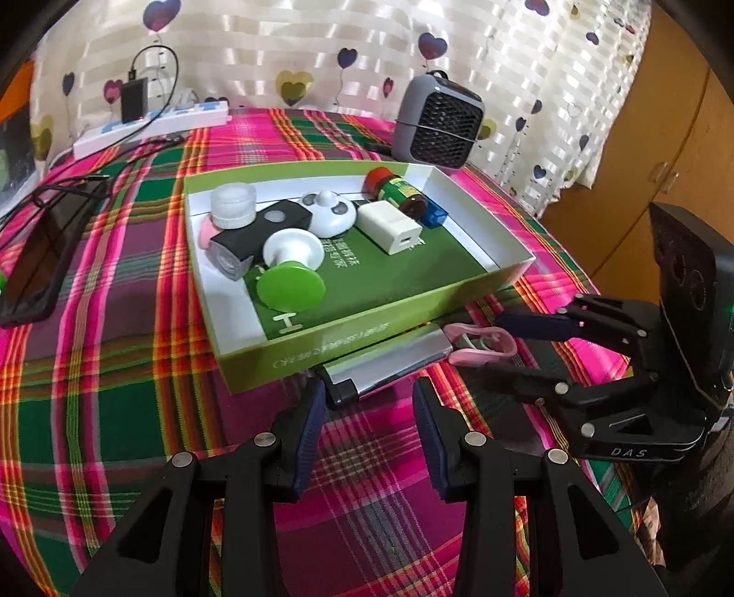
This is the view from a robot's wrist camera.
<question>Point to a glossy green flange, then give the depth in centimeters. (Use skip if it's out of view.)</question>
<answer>(290,271), 12.3 centimetres</answer>
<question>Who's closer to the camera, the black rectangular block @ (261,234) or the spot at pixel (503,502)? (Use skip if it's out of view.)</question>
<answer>Of the black rectangular block @ (261,234) and the spot at pixel (503,502), the shallower in depth is the spot at pixel (503,502).</answer>
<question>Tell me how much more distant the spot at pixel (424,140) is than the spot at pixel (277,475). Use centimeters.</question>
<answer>The distance from the camera to the spot at pixel (424,140) exceeds that to the spot at pixel (277,475) by 22.8 centimetres.</answer>
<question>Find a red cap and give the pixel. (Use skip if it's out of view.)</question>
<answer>(375,179)</answer>
